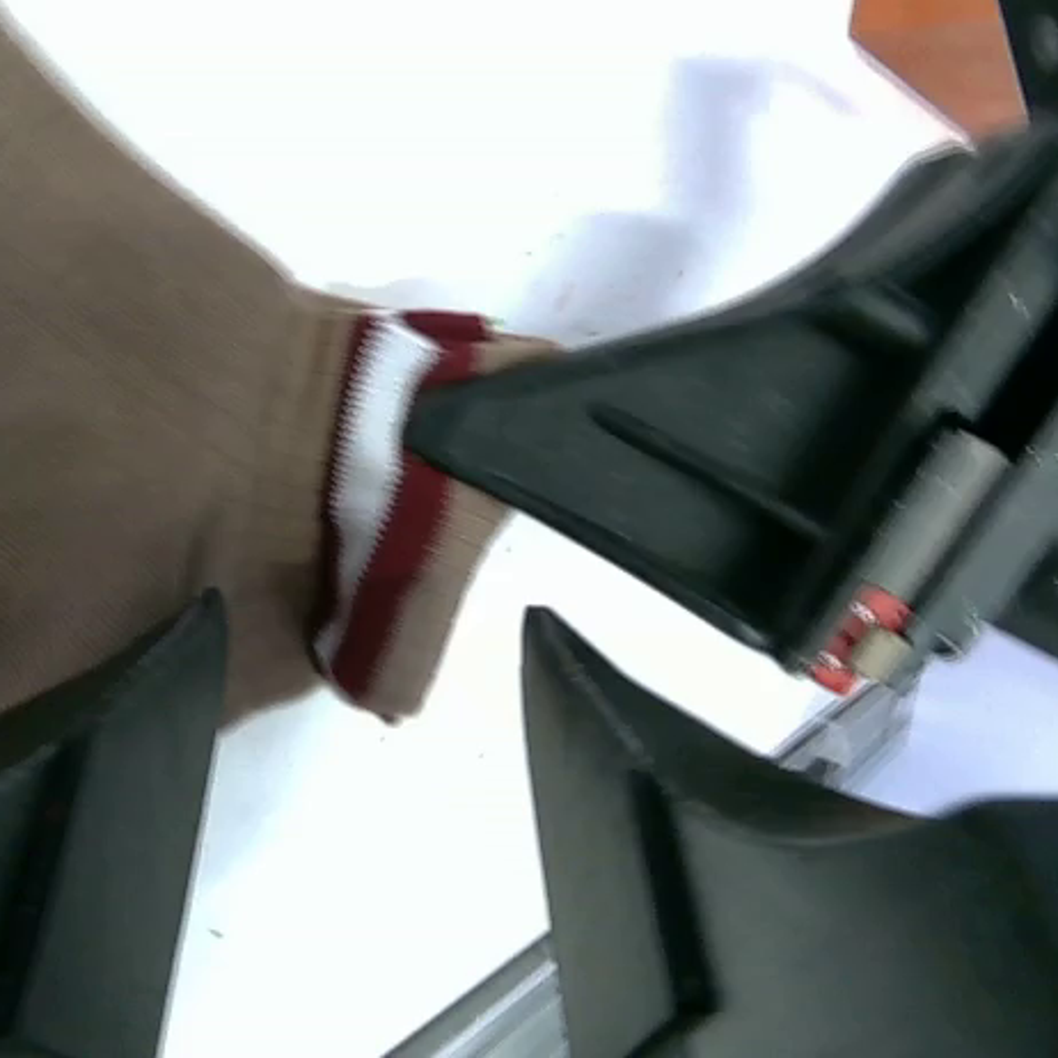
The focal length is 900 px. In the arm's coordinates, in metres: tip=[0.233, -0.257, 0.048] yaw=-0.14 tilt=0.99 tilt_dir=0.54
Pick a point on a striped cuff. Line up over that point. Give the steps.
Striped cuff: pixel (383, 502)
Spot straight below the gripper: (218, 559)
Offset right in the picture ≈ 0.028 m
Offset up in the picture ≈ 0.008 m
Picture right, in the arm's axes = (cos(yaw), sin(yaw)) = (cos(-0.14), sin(-0.14)) = (0.990, -0.140)
Picture up, in the arm's axes = (-sin(yaw), cos(yaw)) = (0.140, 0.990)
Move = offset right * picture right + offset up * picture up = 0.028 * (0.990, -0.140) + 0.008 * (0.140, 0.990) = (0.029, 0.004) m
Goal = tip + move = (0.233, -0.257) + (0.029, 0.004) = (0.262, -0.253) m
Distance to move = sqrt(0.029^2 + 0.004^2) = 0.029 m
Lined up before the move (within 0.02 m)? 0.029 >= 0.02, so no
